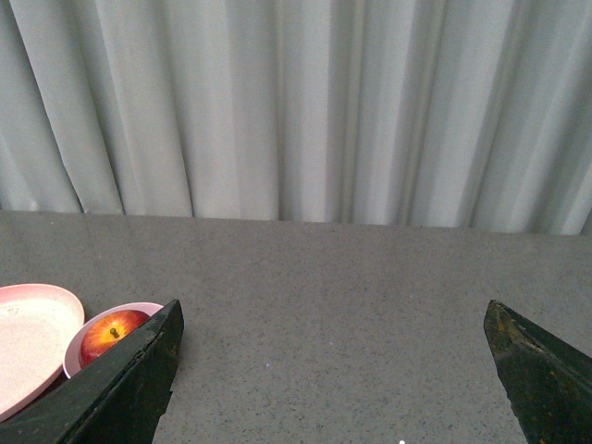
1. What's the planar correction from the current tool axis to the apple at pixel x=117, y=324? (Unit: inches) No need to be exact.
left by 8 in and down by 9 in
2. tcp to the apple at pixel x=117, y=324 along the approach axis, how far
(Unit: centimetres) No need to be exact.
23 cm
